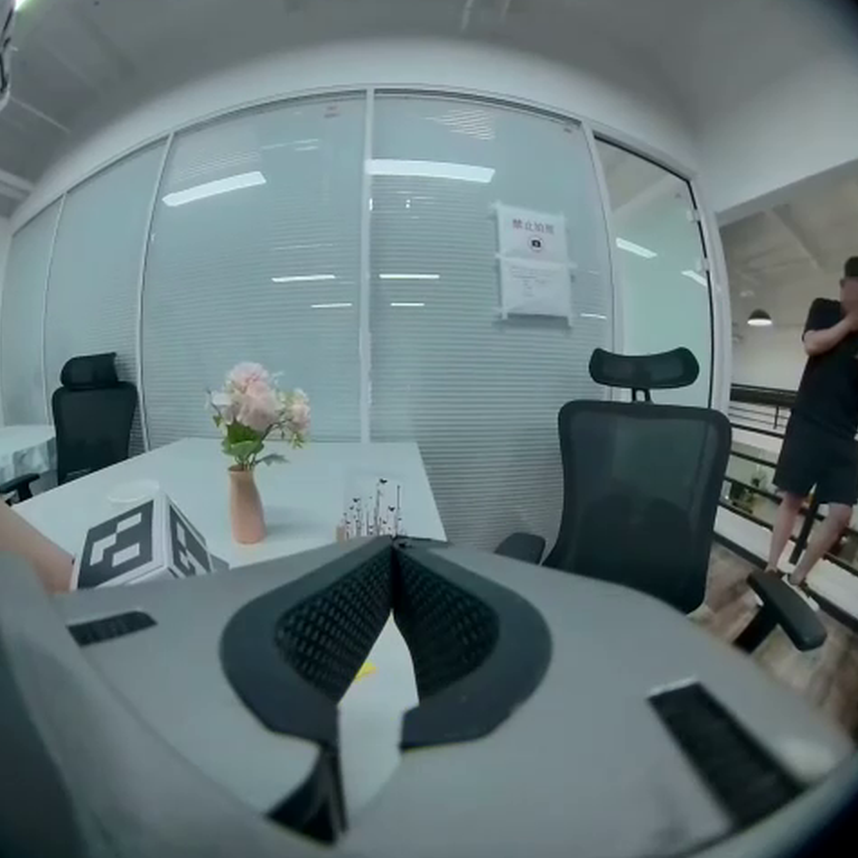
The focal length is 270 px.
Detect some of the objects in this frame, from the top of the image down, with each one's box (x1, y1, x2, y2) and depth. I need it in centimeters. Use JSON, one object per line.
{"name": "white paper sign", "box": [497, 204, 569, 262], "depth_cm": 96.3}
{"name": "white paper sign", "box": [499, 256, 573, 320], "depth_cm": 99.4}
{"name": "pink flower vase", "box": [229, 468, 266, 544], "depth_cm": 41.0}

